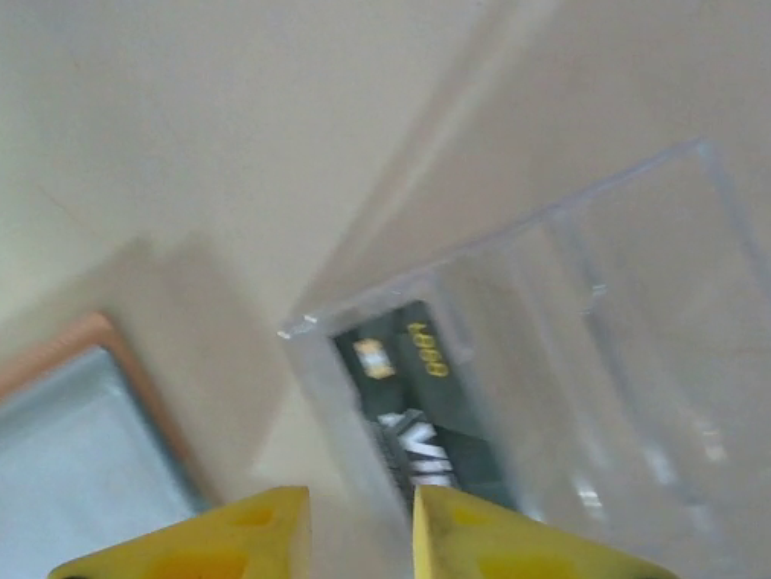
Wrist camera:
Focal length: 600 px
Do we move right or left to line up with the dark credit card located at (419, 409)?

Right

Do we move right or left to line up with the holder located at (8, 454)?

Left

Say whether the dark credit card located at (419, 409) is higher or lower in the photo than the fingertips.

Higher

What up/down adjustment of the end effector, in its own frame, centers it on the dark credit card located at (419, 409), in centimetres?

2.8cm down

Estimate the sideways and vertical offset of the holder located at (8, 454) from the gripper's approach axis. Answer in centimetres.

11.5cm left; 5.9cm down

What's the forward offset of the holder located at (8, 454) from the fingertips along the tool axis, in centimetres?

8.0cm

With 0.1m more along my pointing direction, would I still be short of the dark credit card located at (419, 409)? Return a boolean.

False

